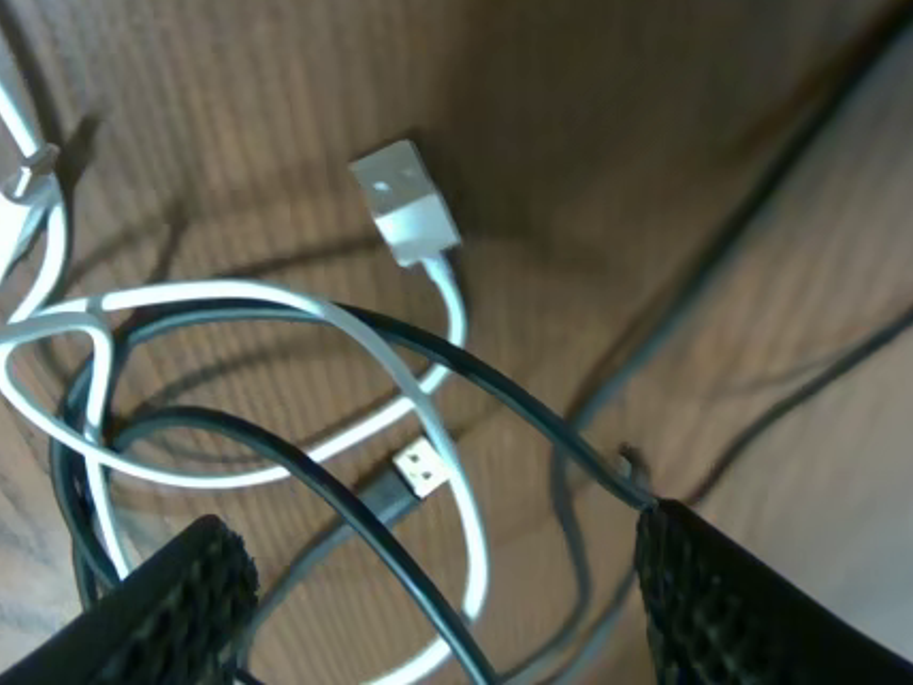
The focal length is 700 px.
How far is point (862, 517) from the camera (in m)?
0.32
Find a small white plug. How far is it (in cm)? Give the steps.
Position in the image: (410, 212)
Edges: (381, 151), (431, 257)
Span in the image = sqrt((431 - 381)^2 + (257 - 151)^2) = 117 px
Real span: about 2.4 cm
Depth = focal length * real span / span in the image = 700 * 2.4 / 117 = 14.4 cm
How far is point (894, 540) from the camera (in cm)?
34.9
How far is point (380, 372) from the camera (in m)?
0.17
